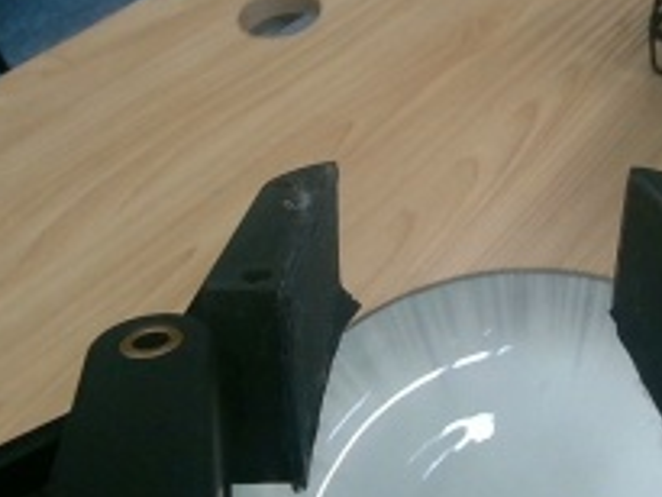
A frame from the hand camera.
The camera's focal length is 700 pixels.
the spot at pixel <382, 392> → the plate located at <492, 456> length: 4.1 cm
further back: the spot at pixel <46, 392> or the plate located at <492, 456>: the spot at pixel <46, 392>
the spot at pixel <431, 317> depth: 23.5 cm
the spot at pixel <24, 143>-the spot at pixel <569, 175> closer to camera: the spot at pixel <569, 175>
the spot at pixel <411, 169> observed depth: 32.2 cm
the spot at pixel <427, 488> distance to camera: 22.2 cm
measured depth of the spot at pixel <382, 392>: 23.4 cm
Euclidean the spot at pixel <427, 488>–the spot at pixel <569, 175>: 15.5 cm
